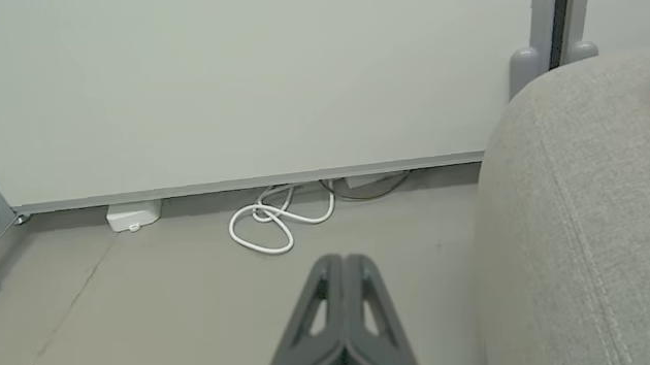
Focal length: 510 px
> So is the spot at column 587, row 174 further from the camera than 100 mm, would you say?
yes
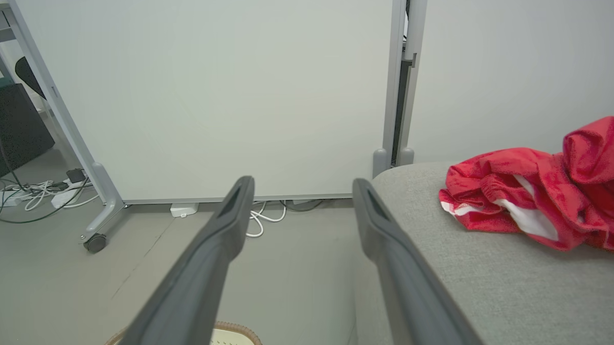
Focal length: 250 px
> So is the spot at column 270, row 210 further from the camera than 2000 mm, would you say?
no
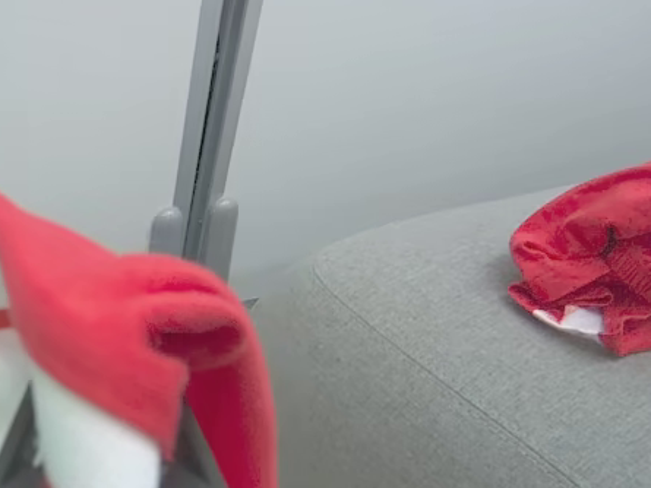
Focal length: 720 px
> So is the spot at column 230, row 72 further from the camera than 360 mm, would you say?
yes
